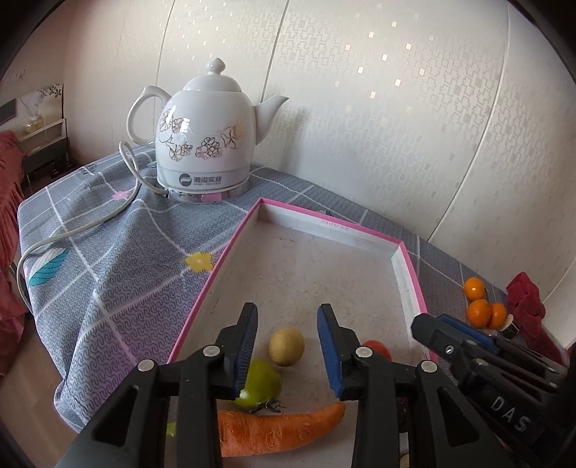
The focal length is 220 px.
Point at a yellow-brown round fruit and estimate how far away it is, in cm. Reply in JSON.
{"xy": [286, 346], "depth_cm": 12.9}
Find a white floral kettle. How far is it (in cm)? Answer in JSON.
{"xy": [207, 139], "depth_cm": 22.8}
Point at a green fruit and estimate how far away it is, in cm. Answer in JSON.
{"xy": [260, 384], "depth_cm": 10.7}
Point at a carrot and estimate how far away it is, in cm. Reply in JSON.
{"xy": [277, 430], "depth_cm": 9.1}
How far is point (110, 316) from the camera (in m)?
0.112
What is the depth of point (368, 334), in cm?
18.0
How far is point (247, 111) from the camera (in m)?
0.249
